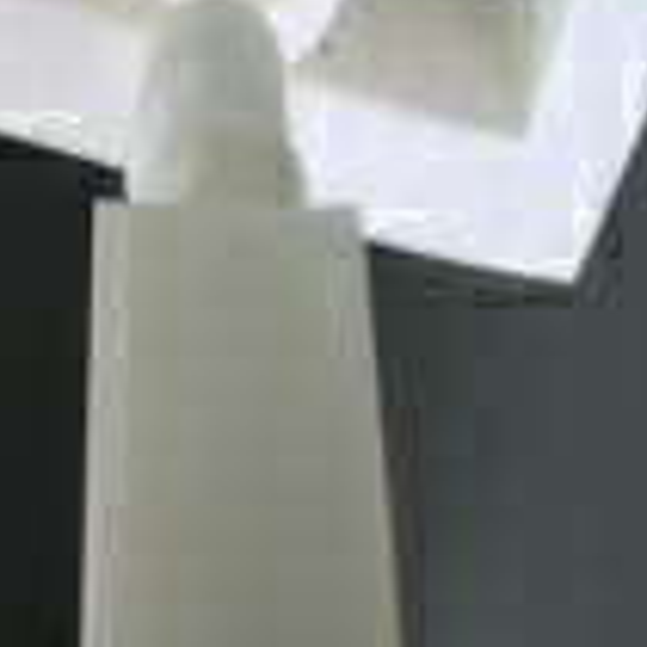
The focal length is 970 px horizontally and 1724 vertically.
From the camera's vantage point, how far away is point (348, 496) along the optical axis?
84mm

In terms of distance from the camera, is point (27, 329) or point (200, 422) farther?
point (27, 329)

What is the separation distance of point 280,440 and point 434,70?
0.12m

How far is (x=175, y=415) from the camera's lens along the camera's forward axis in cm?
8.4

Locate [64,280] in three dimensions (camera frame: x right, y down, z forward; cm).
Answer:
(-6.6, -0.6, 24.3)

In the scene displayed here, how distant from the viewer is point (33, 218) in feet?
0.77

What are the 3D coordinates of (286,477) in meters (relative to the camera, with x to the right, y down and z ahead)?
(-0.003, 0.007, 0.084)

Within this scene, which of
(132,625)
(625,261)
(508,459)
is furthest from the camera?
(508,459)

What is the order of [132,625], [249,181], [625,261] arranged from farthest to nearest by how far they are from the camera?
[625,261] > [249,181] > [132,625]

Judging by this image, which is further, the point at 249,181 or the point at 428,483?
the point at 428,483

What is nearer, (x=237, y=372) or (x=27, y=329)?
(x=237, y=372)

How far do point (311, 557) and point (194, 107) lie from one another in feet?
0.11

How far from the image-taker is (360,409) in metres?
0.09

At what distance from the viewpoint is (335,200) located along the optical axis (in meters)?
0.20

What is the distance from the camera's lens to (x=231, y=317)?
0.288 feet

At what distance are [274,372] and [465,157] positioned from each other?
0.11 metres

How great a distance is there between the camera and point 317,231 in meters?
0.09

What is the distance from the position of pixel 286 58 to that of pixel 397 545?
134 mm

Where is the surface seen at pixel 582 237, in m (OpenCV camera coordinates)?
(0.051, -0.009, 0.203)

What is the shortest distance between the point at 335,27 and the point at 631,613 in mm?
175

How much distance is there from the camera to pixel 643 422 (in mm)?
276

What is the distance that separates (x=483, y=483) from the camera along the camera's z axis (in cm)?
28.5
